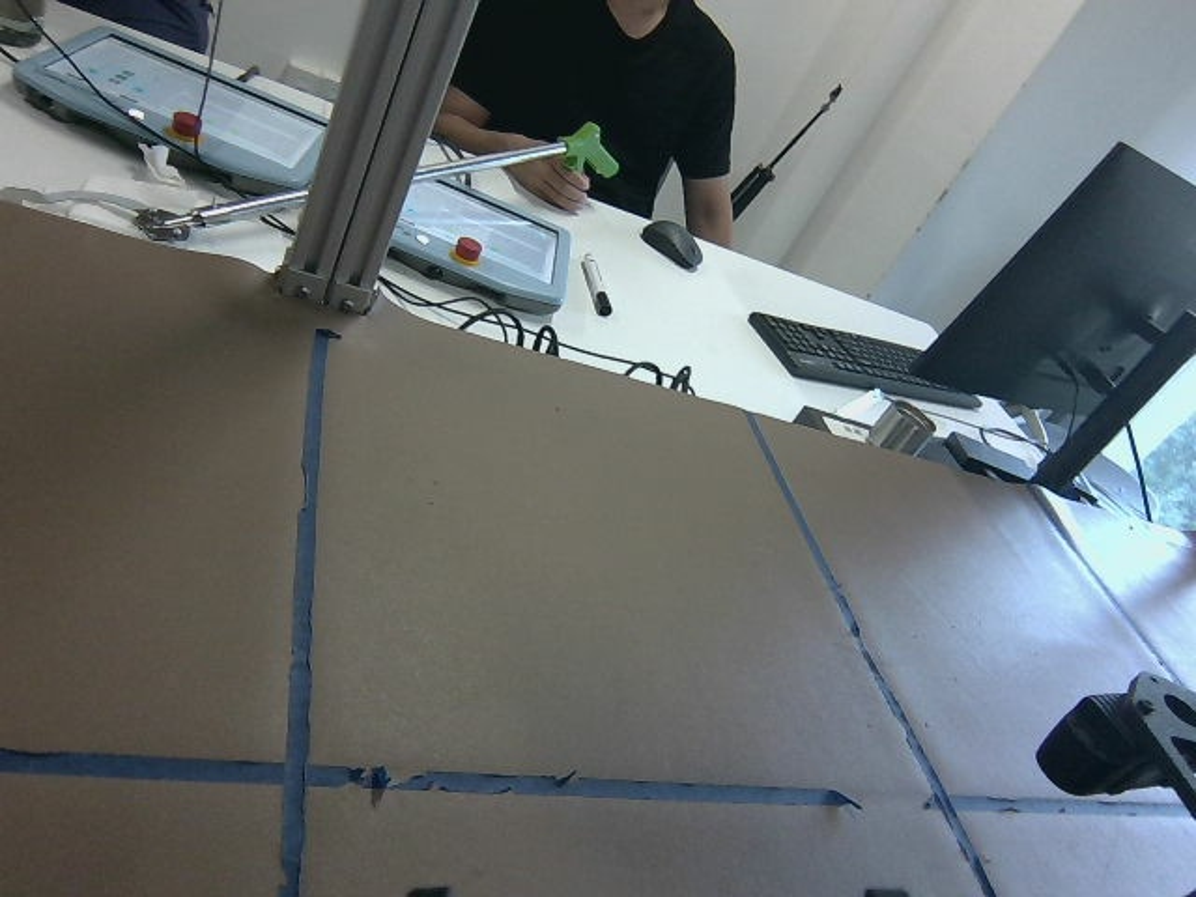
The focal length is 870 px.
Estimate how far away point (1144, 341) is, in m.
1.107
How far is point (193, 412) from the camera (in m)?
0.510
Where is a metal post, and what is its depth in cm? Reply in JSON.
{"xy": [408, 42], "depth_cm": 53.3}
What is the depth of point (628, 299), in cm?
116.4
